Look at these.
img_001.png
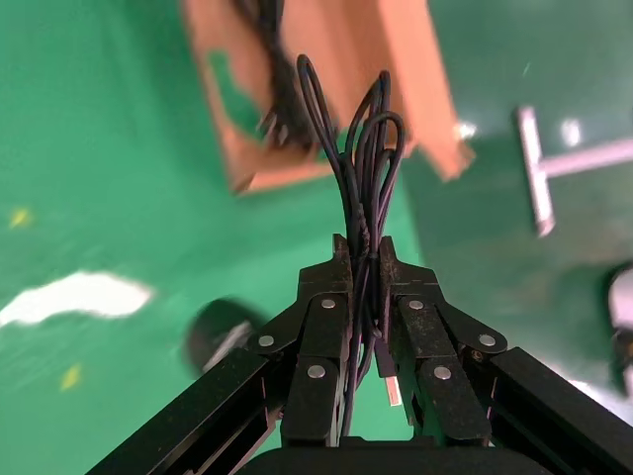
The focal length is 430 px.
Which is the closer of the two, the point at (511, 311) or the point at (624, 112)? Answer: The point at (511, 311).
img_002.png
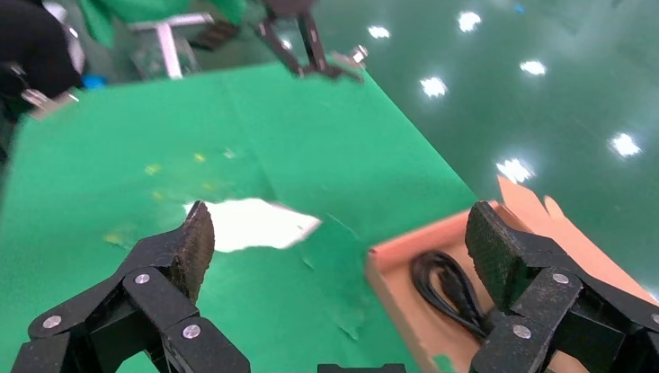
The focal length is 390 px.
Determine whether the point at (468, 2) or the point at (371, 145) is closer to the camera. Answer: The point at (371, 145).
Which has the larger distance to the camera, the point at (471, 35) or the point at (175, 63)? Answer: The point at (471, 35).
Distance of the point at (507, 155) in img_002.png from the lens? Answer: About 1.66 m.
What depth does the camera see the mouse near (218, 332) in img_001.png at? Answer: About 0.38 m.
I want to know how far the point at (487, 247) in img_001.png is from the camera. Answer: About 1.48 m.
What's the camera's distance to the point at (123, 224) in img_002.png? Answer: About 0.47 m.
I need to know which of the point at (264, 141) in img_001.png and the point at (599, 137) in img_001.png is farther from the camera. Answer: The point at (599, 137) in img_001.png.
